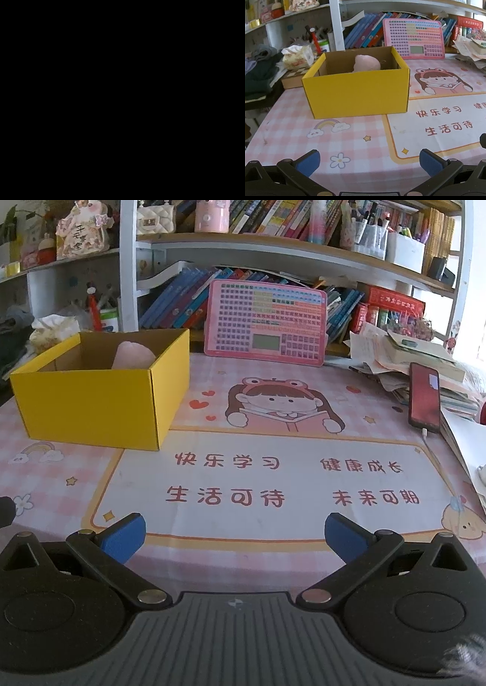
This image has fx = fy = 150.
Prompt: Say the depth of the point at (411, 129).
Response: 32.4 cm

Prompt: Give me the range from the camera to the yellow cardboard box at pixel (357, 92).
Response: 34.1 cm

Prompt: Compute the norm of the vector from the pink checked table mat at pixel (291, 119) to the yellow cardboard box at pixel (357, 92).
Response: 20.6 cm

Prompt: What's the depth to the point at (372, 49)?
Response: 49.0 cm

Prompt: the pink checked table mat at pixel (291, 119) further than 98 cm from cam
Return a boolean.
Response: false

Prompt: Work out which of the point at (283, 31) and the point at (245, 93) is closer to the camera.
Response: the point at (245, 93)

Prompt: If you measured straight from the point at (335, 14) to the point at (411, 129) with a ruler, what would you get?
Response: 59.3 cm

